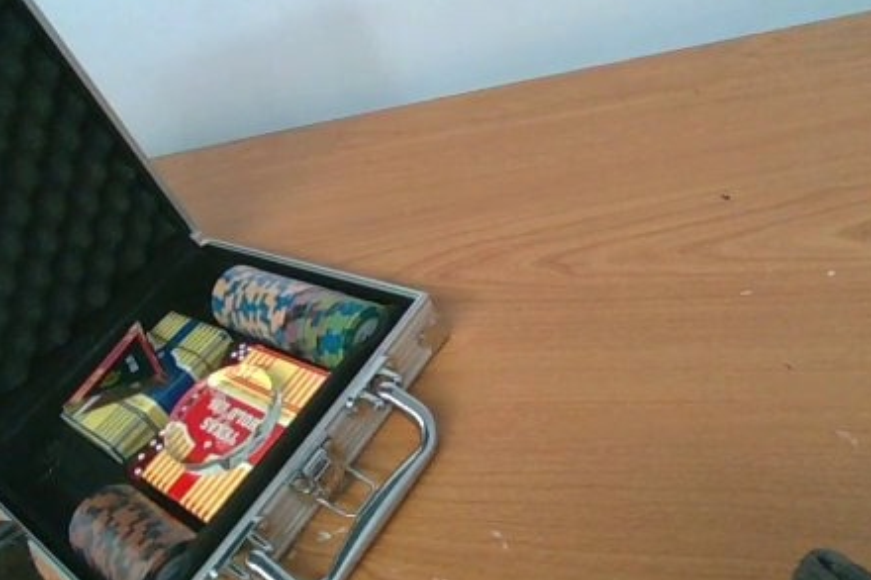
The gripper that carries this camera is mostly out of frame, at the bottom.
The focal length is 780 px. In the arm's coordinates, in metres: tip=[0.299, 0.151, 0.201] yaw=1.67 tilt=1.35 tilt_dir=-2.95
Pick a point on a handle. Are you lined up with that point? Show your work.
Handle: at (379, 507)
Going straight down, the gripper lands: below the picture
Error right in the picture ≈ -0.095 m
Error up in the picture ≈ 0.148 m
Picture right, in the arm's axes = (cos(yaw), sin(yaw)) = (cos(1.67), sin(1.67)) = (-0.099, 0.995)
Picture up, in the arm's axes = (-sin(yaw), cos(yaw)) = (-0.995, -0.099)
Move = error right × picture right + error up × picture up = -0.095 × (-0.099, 0.995) + 0.148 × (-0.995, -0.099) = (-0.138, -0.109) m
Goal = tip + move = (0.299, 0.151) + (-0.138, -0.109) = (0.161, 0.042) m
Length of the move = √((-0.138)² + (-0.109)²) = 0.176 m
Lined up (within 0.02 m)? 0.176 ≥ 0.02, so no
